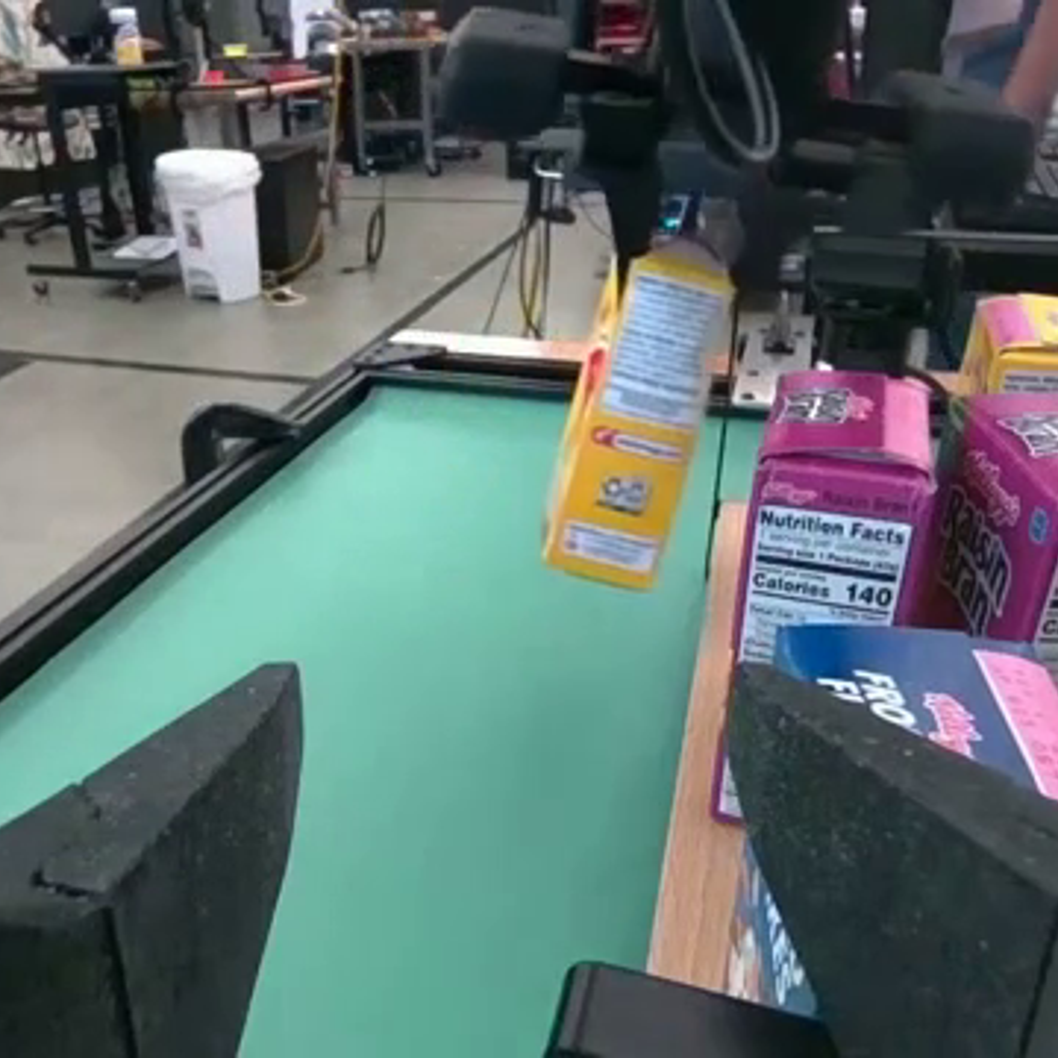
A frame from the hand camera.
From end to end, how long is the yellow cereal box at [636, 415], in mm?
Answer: 125 millimeters
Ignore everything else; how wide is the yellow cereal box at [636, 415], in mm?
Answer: 44 millimeters
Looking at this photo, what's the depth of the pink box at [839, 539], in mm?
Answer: 236 millimeters
